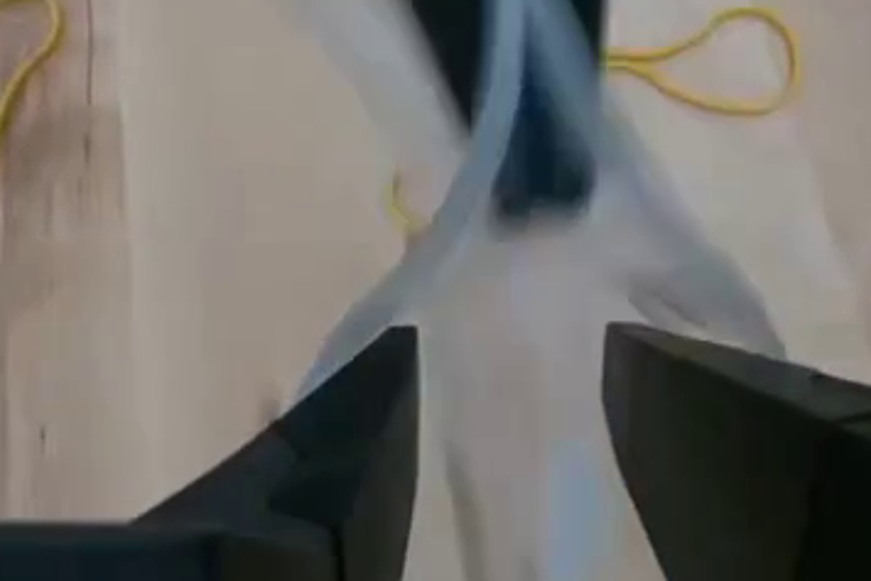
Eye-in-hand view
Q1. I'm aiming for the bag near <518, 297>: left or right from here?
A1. Right.

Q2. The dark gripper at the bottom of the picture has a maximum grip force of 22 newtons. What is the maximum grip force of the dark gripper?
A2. 22 newtons

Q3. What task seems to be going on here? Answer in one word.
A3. Handling

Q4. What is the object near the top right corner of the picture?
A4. It is a loop of yellow cord.

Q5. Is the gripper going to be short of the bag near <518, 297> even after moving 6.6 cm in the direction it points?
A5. Yes.

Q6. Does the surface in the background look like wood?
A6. Yes, it looks like wood.

